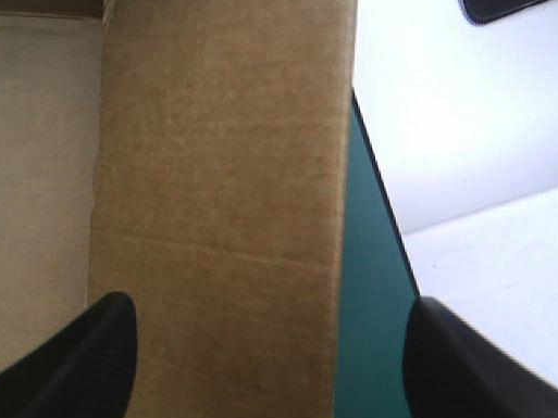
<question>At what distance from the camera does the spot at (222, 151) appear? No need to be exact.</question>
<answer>17 centimeters</answer>
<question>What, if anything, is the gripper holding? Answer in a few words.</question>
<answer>Nothing is held.</answer>
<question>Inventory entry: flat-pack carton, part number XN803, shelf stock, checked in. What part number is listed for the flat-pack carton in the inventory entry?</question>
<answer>The flat-pack carton's part number is XN803.</answer>
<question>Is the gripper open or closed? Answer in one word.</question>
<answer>Open</answer>
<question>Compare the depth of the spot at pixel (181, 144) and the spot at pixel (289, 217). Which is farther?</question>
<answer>The spot at pixel (181, 144)</answer>
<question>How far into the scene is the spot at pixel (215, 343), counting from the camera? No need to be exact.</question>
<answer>16 centimeters</answer>
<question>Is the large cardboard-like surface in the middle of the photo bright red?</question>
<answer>No, the large cardboard-like surface is brown.</answer>
